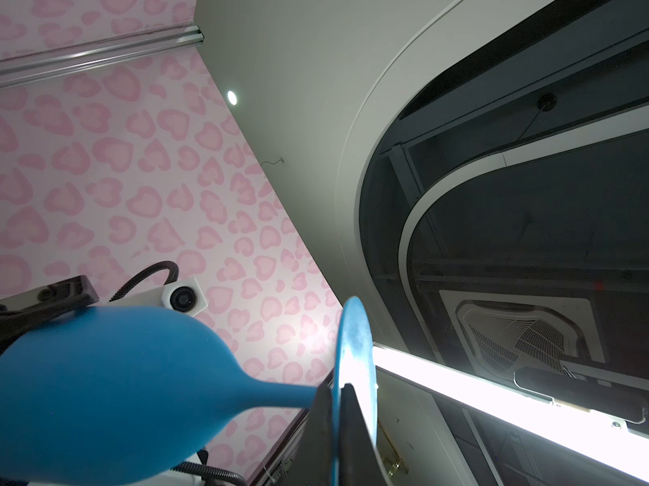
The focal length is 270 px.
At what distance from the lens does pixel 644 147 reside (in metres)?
1.419

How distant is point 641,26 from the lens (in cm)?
105.6

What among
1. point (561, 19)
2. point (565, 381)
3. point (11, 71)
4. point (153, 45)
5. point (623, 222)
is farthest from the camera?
point (623, 222)

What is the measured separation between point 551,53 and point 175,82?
164.1 centimetres

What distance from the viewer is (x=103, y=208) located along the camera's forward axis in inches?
24.31

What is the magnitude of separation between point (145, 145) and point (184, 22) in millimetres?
302

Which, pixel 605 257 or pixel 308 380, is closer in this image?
pixel 308 380

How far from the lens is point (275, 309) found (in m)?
0.830

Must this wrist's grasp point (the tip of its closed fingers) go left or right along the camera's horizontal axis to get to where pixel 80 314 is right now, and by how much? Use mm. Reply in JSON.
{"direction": "left", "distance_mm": 116}

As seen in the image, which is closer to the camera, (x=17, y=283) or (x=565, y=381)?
(x=565, y=381)

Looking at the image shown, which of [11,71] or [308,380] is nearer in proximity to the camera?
[11,71]

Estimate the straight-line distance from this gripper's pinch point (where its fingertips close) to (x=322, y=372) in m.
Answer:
0.886

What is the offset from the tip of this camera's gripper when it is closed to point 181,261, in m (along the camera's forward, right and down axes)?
(0.602, -0.360, -0.008)

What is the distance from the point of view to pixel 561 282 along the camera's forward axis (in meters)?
1.854

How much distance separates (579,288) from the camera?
1774mm

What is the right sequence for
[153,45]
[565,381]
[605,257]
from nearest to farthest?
[565,381]
[153,45]
[605,257]

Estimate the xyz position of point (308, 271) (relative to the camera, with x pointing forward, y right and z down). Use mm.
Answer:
(900, -51, 90)

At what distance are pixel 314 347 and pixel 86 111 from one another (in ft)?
2.672

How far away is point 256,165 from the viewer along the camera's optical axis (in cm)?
82.0

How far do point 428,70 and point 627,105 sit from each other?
0.783 meters

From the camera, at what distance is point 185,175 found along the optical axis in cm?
71.0

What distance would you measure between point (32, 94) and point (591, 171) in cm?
247.8

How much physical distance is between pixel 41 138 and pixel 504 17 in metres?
1.460

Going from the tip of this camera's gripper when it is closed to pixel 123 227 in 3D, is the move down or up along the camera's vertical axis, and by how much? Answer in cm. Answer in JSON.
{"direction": "up", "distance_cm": 8.3}

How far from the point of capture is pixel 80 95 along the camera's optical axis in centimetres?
60.2

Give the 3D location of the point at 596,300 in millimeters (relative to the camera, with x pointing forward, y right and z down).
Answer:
(1765, 1838, 362)

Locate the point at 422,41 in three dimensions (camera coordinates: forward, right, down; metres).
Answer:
(1.238, 0.457, -0.875)
